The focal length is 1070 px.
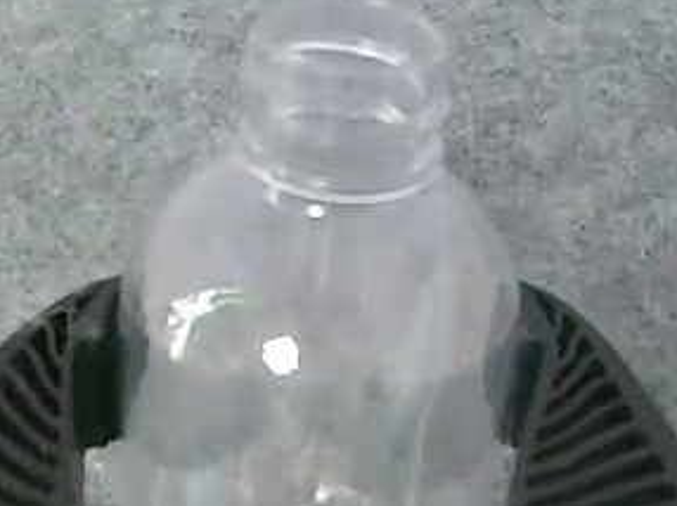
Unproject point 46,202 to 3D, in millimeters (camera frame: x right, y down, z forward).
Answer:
(-75, -13, 272)

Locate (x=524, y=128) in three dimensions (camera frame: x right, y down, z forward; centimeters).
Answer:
(4.6, -3.1, 26.5)

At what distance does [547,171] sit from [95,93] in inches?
4.70

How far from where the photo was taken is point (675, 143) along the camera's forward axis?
260mm

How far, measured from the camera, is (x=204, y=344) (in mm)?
128

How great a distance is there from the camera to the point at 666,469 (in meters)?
0.10

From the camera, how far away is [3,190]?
275 mm

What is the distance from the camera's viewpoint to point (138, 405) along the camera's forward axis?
13.3cm

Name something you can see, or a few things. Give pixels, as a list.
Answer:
- uncapped bottle (320, 213)

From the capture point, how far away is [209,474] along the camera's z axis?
0.14 meters

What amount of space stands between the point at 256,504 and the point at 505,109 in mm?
153

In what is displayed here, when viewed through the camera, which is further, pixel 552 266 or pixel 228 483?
pixel 552 266

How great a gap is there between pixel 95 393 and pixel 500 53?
7.01 inches

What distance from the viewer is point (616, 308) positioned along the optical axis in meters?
0.25

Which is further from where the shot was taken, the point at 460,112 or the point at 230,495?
the point at 460,112

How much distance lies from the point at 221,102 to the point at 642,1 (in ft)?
0.36

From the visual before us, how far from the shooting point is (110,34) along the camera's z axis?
0.29m

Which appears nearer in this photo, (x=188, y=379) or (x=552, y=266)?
(x=188, y=379)
